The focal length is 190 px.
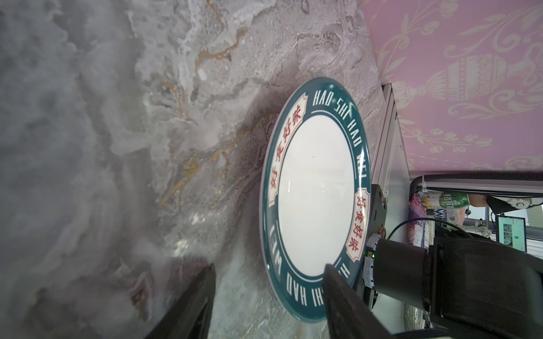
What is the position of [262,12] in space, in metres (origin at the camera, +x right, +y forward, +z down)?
(-0.005, 0.126, -0.095)

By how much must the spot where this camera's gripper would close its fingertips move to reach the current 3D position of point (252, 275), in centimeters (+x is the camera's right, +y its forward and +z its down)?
(-1.0, 2.6, 1.3)

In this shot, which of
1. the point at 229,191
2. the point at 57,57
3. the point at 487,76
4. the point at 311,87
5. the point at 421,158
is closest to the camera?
the point at 57,57

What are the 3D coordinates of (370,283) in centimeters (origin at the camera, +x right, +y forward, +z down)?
(12.2, 23.0, 13.2)

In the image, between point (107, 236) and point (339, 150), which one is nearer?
point (107, 236)

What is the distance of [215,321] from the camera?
101 mm

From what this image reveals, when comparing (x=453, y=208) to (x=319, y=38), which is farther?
(x=453, y=208)

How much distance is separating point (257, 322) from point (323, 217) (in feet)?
0.302

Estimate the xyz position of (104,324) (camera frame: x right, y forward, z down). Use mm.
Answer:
(-60, 69, 54)

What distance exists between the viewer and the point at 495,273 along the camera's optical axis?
0.541 feet

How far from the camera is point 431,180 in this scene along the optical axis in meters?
0.503

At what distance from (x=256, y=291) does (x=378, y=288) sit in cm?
18.8

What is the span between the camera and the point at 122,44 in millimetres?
73

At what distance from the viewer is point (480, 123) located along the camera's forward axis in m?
0.370

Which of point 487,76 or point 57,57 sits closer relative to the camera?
point 57,57

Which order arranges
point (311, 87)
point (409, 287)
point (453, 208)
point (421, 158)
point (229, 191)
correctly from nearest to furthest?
point (229, 191) → point (311, 87) → point (409, 287) → point (421, 158) → point (453, 208)

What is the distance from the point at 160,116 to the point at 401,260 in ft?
0.887

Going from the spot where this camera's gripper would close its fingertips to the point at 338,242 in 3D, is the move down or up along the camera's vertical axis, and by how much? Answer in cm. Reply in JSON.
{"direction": "down", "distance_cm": 2.1}

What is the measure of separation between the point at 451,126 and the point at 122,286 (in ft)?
1.836

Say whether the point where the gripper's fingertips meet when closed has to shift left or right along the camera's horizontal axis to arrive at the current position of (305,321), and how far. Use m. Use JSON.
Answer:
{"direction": "right", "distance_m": 0.025}

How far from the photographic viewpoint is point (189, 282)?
0.299 feet

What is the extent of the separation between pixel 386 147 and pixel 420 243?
0.998 ft

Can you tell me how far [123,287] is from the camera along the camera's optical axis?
73mm

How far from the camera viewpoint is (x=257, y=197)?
0.123 metres

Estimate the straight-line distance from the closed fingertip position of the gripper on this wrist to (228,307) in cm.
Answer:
3.4

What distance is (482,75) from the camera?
1.032ft
